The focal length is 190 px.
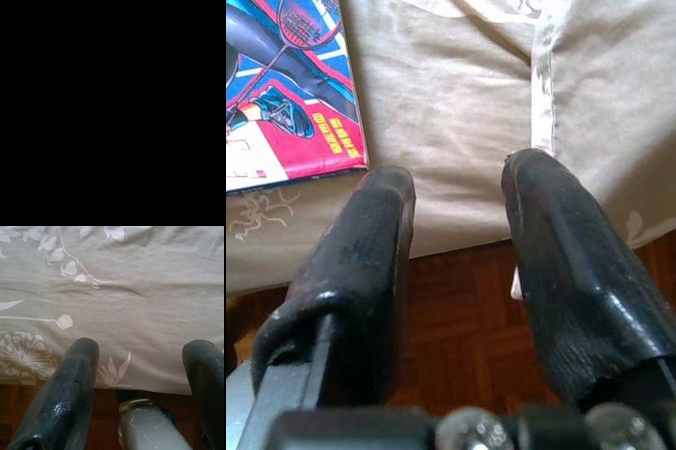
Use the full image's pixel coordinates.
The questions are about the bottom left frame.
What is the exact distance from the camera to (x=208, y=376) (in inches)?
2.76

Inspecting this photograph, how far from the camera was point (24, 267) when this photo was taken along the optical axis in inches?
10.61

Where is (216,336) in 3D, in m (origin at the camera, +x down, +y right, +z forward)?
(-0.002, 0.139, 0.238)

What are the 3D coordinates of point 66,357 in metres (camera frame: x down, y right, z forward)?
(0.008, -0.018, 0.079)

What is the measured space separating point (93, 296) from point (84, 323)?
39 millimetres

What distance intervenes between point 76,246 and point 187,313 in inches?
7.12

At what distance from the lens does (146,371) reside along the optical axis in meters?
0.257

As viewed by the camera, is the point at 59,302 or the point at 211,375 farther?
the point at 59,302

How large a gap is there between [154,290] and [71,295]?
0.370 ft

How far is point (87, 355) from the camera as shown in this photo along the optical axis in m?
0.080

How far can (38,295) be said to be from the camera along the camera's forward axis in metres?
0.264

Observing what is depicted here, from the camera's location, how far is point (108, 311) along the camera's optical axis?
25.4cm

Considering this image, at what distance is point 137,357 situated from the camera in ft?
0.824

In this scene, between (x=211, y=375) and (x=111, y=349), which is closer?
(x=211, y=375)

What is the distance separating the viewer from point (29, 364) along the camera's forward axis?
10.95 inches

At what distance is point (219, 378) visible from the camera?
6.3cm

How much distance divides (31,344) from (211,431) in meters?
0.246

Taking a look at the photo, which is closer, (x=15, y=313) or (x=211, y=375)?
(x=211, y=375)

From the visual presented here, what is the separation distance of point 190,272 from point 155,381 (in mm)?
159

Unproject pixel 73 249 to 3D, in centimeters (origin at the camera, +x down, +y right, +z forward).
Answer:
(-12.5, -5.4, 26.8)

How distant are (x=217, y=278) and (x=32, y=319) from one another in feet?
0.849
